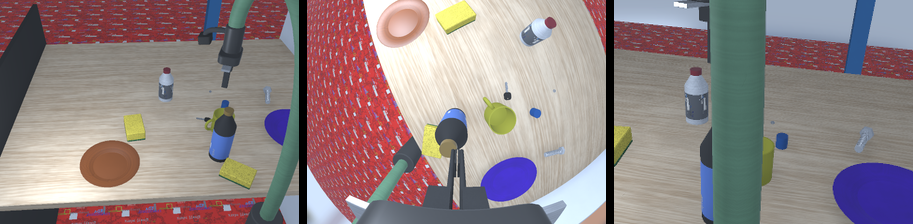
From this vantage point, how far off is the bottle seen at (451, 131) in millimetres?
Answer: 245 mm.
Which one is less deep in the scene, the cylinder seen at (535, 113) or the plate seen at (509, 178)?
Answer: The cylinder.
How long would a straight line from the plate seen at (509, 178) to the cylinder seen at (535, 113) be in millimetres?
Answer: 280 mm.
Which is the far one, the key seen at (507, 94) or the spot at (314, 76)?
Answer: The spot at (314, 76).
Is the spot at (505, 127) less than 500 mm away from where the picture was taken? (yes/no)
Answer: Yes.
